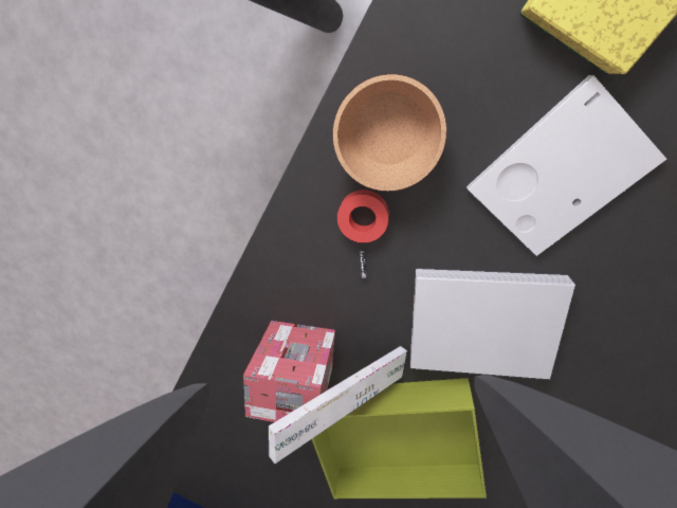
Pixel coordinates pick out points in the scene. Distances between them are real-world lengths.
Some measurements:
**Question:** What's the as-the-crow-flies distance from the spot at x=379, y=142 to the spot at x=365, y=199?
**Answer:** approx. 0.06m

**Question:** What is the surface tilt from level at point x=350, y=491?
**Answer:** approx. 89°

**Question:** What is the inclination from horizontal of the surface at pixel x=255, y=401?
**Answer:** approx. 0°

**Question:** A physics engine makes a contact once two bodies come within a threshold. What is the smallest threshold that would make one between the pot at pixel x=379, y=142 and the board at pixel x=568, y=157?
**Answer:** approx. 0.06m

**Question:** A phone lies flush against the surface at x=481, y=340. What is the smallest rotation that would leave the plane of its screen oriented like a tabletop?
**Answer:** approx. 0°

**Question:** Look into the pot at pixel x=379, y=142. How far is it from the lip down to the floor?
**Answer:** approx. 0.04m

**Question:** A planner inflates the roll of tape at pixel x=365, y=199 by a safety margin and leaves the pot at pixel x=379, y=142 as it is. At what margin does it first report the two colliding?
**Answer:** approx. 0.02m

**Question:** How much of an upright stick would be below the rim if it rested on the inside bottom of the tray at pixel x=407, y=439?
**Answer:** approx. 0.05m

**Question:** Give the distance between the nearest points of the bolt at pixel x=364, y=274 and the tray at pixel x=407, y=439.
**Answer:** approx. 0.19m

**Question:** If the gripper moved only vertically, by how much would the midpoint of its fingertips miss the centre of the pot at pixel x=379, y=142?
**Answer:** approx. 0.04m

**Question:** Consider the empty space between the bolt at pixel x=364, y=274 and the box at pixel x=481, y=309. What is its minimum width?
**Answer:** approx. 0.06m

